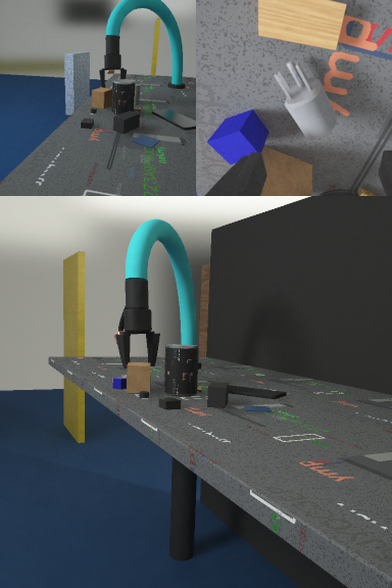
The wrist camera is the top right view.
Q: I want to know how far the charger @ column 307, row 103 is from the camera.
A. 0.08 meters B. 0.03 meters C. 0.05 meters
A: A.
Q: From this vantage point, how far off is the block @ column 302, row 21?
A. 0.08 meters B. 0.05 meters
A: A.
Q: Of pixel column 315, row 86 and pixel column 206, row 128, which lies nearer to the camera?
A. pixel column 315, row 86 B. pixel column 206, row 128
A: A.
